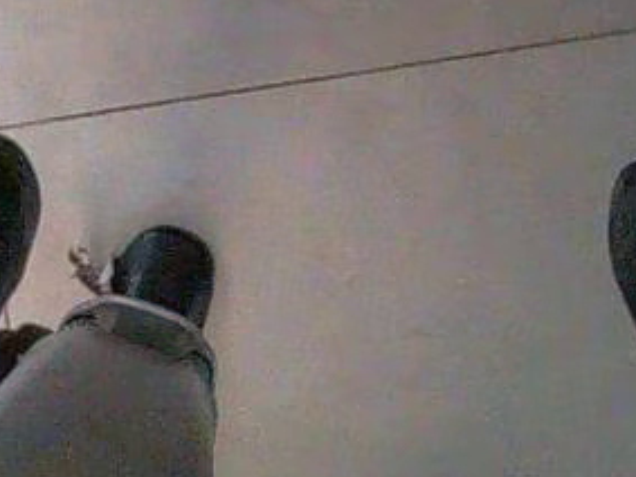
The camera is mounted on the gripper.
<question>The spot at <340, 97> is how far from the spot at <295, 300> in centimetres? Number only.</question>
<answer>14.1</answer>
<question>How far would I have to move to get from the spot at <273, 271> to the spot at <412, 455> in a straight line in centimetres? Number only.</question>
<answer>15.9</answer>
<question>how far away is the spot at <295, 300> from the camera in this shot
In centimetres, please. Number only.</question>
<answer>63.5</answer>
